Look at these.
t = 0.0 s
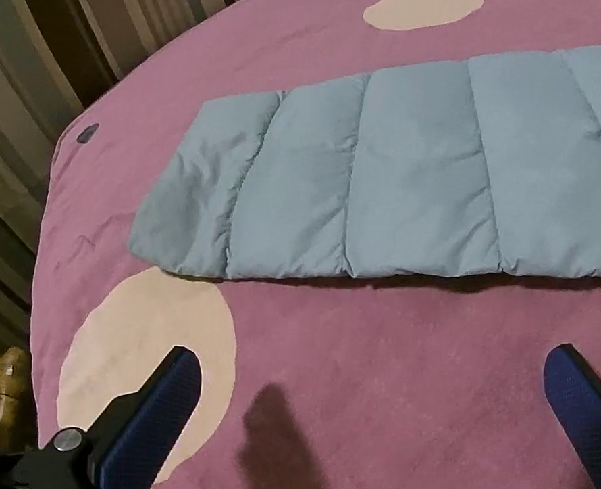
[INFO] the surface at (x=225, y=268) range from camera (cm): 16
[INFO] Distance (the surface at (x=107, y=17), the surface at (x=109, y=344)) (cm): 48
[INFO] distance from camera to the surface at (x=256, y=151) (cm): 19
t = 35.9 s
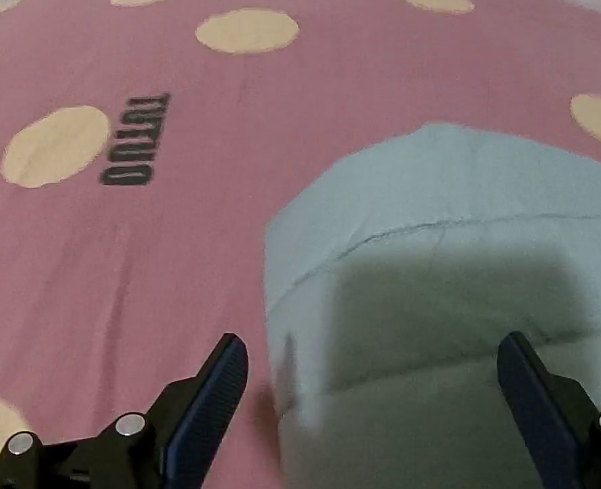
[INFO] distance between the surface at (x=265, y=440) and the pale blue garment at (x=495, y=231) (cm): 13
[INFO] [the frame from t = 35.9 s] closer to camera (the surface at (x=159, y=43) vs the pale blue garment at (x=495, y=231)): pale blue garment at (x=495, y=231)
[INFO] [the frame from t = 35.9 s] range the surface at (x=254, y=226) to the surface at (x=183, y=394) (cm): 16
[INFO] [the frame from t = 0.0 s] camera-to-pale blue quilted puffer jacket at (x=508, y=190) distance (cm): 12
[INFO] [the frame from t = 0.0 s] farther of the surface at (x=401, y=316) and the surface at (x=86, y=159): surface at (x=86, y=159)
